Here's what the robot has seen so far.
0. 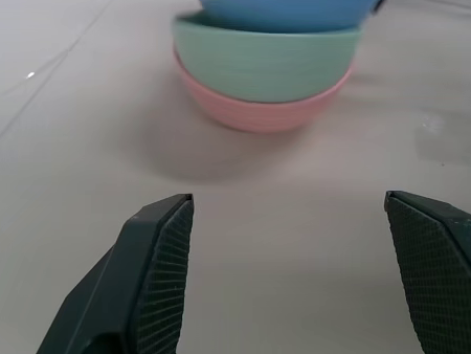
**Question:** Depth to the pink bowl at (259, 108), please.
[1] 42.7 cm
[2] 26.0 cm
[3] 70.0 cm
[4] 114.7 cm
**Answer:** 2

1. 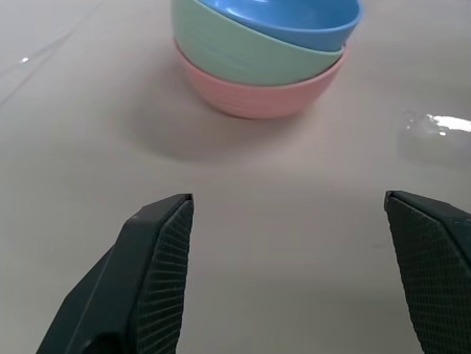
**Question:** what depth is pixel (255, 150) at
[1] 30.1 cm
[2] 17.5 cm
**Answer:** 1

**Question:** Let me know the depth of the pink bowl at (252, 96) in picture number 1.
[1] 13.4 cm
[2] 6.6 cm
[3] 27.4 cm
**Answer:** 3

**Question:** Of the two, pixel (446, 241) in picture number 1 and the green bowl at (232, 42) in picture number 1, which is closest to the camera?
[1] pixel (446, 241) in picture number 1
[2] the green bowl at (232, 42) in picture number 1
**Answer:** 1

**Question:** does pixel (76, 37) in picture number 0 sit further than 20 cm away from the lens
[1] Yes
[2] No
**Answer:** 1

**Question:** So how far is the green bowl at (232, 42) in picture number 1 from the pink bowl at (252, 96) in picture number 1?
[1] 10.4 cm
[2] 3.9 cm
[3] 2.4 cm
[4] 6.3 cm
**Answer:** 2

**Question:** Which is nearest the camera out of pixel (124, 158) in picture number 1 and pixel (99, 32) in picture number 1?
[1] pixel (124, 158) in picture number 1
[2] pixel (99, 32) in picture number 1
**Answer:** 1

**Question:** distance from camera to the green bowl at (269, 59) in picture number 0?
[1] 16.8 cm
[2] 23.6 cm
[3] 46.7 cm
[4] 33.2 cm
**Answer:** 2

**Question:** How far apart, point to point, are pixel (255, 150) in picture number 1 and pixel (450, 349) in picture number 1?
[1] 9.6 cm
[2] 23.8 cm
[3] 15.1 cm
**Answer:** 2

